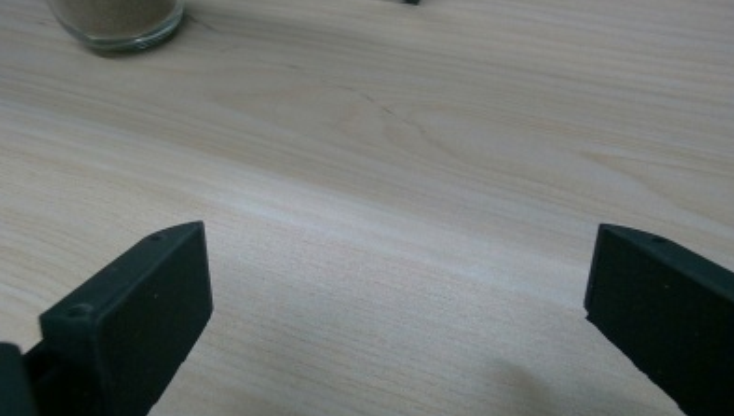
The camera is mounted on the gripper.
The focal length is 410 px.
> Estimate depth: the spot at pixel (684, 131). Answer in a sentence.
The spot at pixel (684, 131) is at a depth of 216 millimeters.
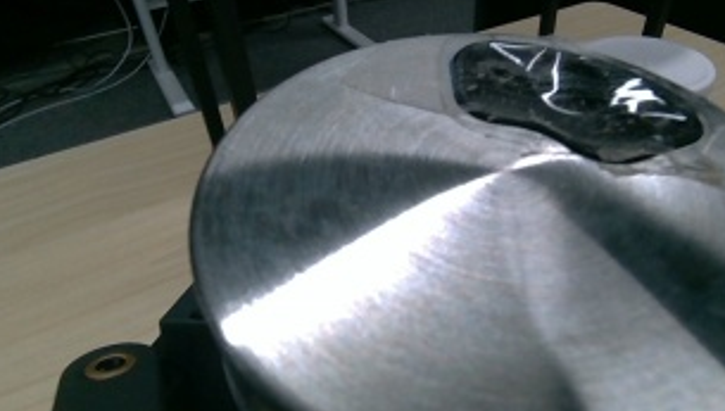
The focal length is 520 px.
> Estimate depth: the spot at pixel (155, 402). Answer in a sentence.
The spot at pixel (155, 402) is at a depth of 74 millimeters.
